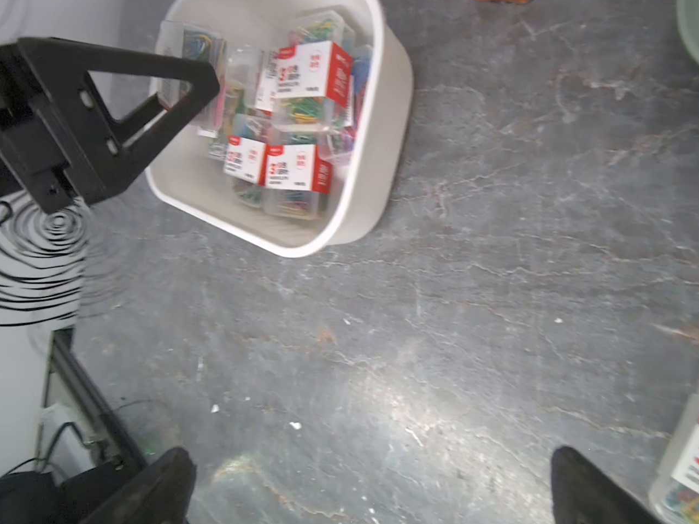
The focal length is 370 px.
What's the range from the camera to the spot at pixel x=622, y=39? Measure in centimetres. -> ~18.0 cm.
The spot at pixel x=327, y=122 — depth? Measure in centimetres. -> ~24.6 cm.
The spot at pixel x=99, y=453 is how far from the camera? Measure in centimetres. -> ~52.7 cm.
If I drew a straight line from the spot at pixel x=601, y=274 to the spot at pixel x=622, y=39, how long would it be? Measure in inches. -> ~4.5 in.
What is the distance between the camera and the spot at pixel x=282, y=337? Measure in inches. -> ~13.2 in.
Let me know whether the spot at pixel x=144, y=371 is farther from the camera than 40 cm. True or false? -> True.
